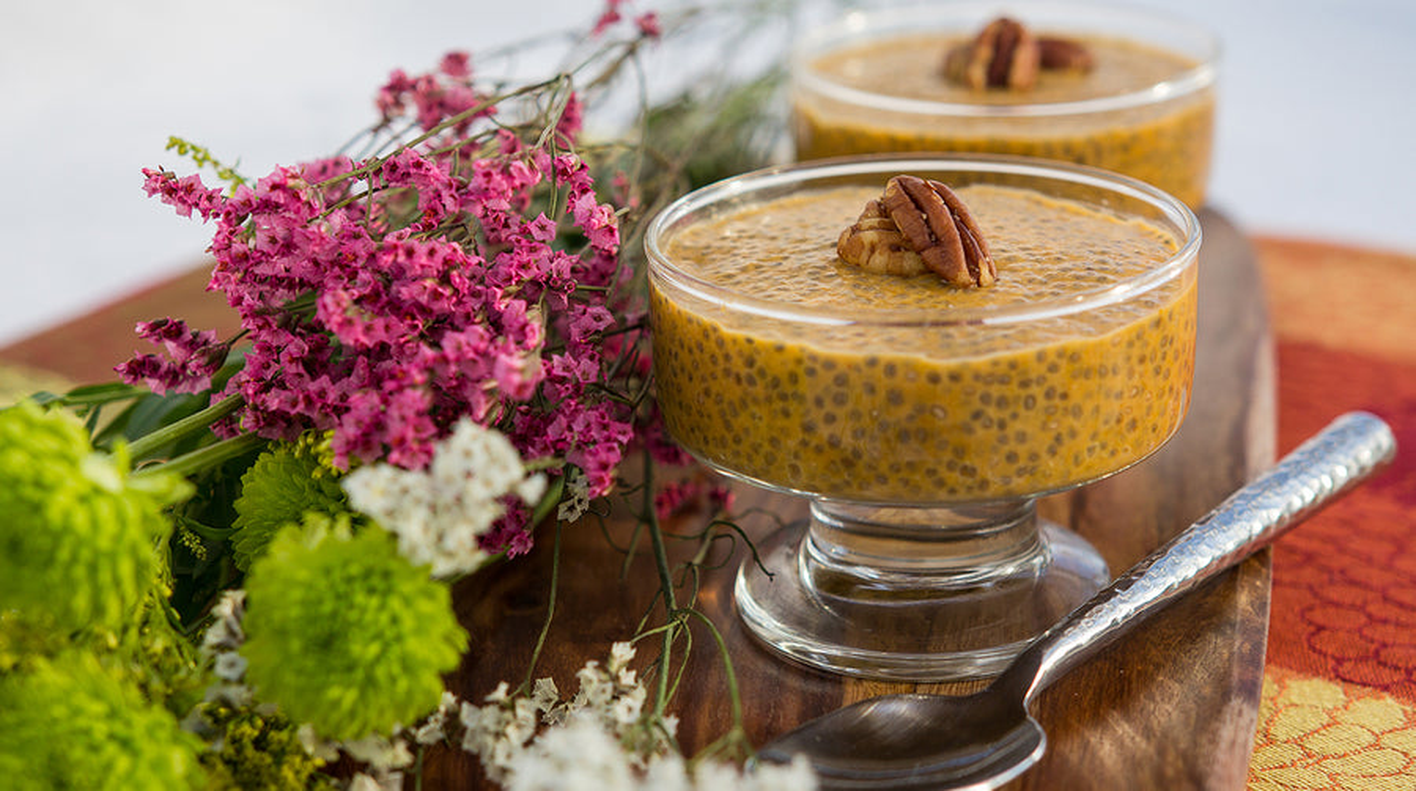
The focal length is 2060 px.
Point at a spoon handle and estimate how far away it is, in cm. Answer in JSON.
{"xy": [1213, 544], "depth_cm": 37.7}
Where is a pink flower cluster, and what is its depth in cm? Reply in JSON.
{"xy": [417, 296], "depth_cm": 33.9}
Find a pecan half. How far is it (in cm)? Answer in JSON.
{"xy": [919, 235], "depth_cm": 35.8}
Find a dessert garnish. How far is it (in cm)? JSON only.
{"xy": [1012, 57], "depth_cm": 50.9}
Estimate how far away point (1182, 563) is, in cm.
37.2
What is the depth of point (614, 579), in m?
0.395
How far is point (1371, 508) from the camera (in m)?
0.434
